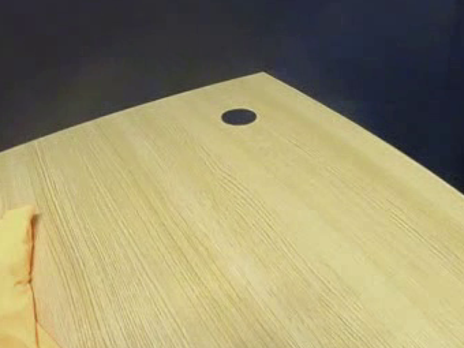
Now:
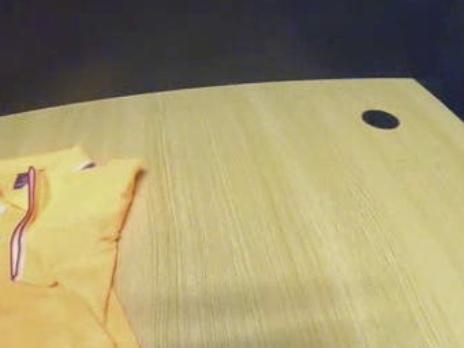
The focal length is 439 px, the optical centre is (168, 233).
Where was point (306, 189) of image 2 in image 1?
[184, 196]
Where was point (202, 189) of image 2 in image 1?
[92, 218]
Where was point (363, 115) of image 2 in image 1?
[222, 116]
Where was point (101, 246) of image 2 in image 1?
[18, 289]
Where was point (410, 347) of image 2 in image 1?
[315, 308]
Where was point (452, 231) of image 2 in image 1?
[327, 201]
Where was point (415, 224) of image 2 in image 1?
[291, 203]
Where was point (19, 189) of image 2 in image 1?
out of view
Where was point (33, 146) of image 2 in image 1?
out of view
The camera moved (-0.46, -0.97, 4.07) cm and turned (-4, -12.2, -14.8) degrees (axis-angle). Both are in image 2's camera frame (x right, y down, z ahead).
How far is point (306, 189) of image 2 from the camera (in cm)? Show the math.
Match in image 1: (184, 196)
Lens distortion: too large to triangulate
Estimated depth ≈ 44.1 cm
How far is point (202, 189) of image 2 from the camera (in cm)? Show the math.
Match in image 1: (92, 218)
Lens distortion: too large to triangulate
Estimated depth ≈ 45.8 cm
